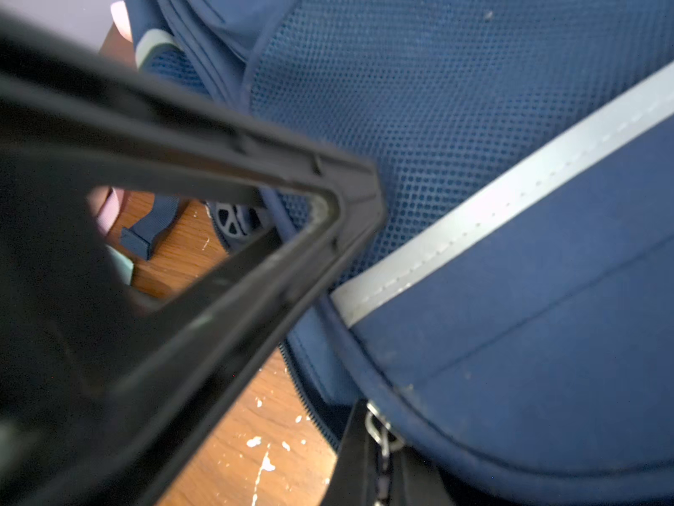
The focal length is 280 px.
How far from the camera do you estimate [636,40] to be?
72mm

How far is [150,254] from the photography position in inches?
12.67

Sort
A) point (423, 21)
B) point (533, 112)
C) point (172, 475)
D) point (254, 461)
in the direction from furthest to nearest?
point (254, 461) → point (423, 21) → point (533, 112) → point (172, 475)

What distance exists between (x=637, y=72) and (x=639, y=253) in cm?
5.0

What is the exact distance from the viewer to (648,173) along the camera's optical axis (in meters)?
0.061

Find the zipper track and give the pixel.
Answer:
(306, 394)

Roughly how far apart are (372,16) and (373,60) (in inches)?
0.74

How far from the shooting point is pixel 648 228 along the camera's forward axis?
59 millimetres

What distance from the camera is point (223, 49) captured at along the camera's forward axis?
5.10 inches

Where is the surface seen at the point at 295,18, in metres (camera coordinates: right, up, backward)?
(-0.016, 0.088, -0.114)

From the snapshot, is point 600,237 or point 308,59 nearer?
point 600,237

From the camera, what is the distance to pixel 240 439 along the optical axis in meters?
0.213

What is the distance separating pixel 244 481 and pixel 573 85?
0.856 feet

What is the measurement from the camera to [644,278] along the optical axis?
2.26 inches

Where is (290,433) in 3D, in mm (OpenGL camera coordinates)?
(-31, -115, -199)

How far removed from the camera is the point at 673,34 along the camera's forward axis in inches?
2.69

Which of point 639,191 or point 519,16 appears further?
point 519,16

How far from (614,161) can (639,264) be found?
0.081 feet
